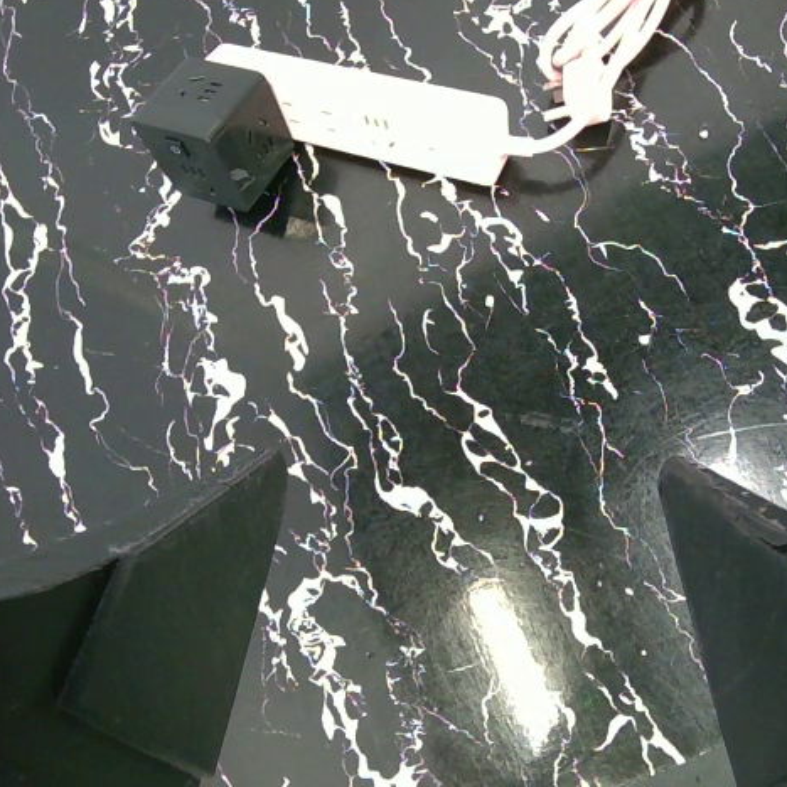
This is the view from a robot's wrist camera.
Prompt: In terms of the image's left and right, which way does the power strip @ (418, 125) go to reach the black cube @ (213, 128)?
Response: left

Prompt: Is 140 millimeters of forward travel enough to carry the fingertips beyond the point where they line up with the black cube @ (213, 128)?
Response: No

